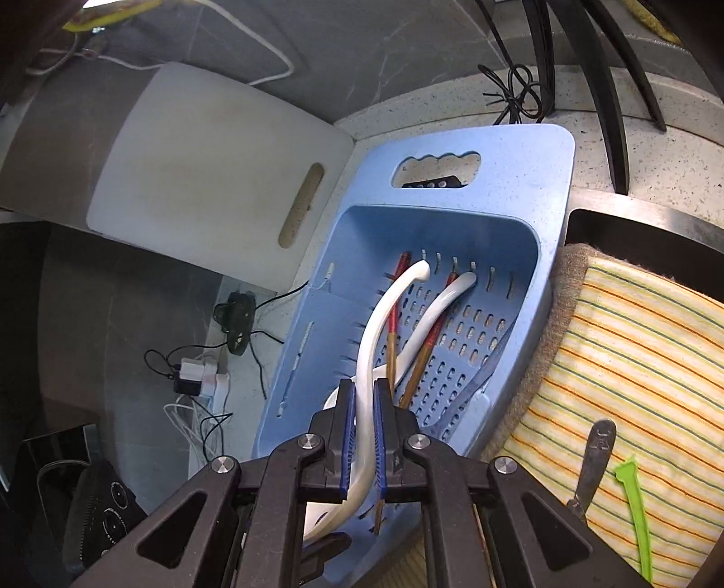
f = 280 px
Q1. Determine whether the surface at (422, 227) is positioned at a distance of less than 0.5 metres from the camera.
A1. yes

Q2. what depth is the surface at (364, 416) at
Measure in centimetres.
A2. roughly 11.7 centimetres

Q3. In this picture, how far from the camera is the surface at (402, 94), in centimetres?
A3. roughly 26.3 centimetres

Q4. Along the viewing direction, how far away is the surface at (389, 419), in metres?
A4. roughly 0.094 metres

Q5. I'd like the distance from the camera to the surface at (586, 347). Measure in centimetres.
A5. roughly 11.1 centimetres

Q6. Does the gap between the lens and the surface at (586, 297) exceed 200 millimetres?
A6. no

